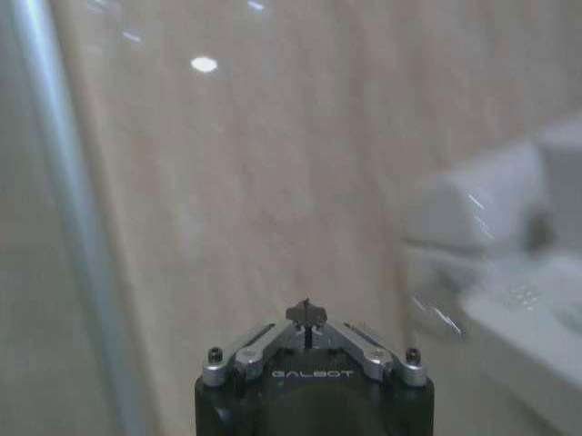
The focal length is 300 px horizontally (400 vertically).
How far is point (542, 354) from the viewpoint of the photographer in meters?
0.202

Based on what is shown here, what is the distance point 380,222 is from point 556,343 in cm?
21.9

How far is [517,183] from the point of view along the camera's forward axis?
12.51 inches

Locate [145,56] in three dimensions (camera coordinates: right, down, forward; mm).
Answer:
(-185, -161, 361)

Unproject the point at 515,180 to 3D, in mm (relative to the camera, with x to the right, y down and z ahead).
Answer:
(243, -40, 319)

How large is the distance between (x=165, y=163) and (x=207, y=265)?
0.355 ft

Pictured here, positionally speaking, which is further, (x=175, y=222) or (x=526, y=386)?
(x=175, y=222)

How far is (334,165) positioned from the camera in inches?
15.54

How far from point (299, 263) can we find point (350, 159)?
127 millimetres

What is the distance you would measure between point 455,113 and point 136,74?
17.19 inches

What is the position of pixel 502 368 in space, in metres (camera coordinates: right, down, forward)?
(0.162, 0.082, 0.227)

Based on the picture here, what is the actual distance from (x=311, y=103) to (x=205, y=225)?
0.183 meters

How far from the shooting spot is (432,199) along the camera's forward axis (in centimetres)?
38.4

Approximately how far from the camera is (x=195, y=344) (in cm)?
36.0

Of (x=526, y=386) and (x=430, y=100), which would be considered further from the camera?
(x=430, y=100)

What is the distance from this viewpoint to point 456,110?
0.426m

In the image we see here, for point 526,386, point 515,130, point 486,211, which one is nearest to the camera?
point 526,386

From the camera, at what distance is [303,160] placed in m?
0.388

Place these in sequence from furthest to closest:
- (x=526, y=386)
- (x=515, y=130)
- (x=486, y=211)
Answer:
(x=515, y=130) → (x=486, y=211) → (x=526, y=386)

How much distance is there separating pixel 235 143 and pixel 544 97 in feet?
1.551

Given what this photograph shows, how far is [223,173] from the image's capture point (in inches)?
14.58

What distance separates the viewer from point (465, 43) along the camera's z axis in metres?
0.429

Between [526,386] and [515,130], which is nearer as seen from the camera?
[526,386]
